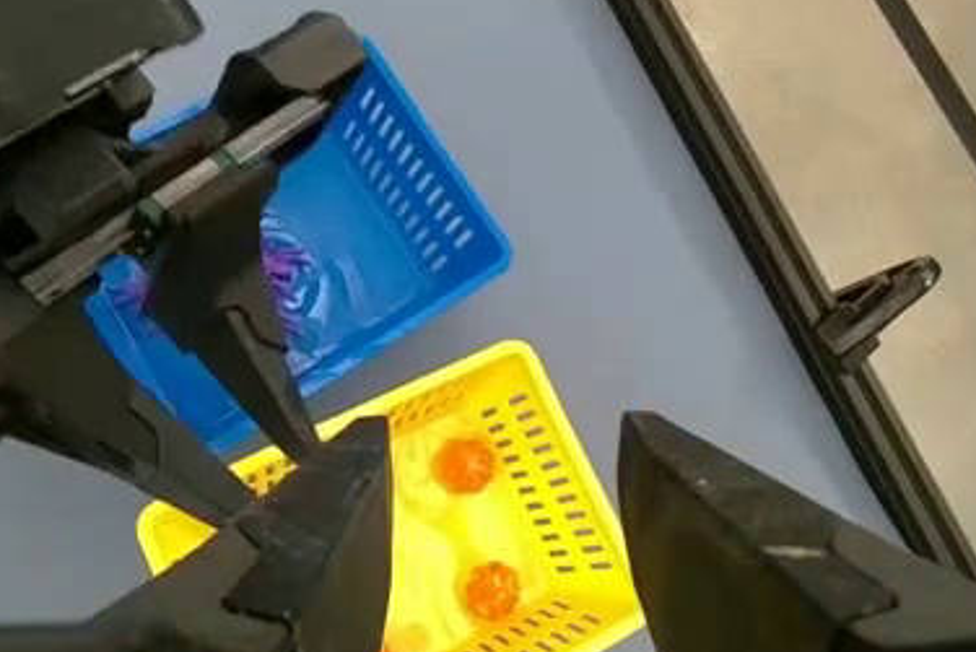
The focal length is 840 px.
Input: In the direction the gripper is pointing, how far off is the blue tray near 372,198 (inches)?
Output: 10.8 inches
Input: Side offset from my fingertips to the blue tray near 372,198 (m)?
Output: Left 0.031 meters
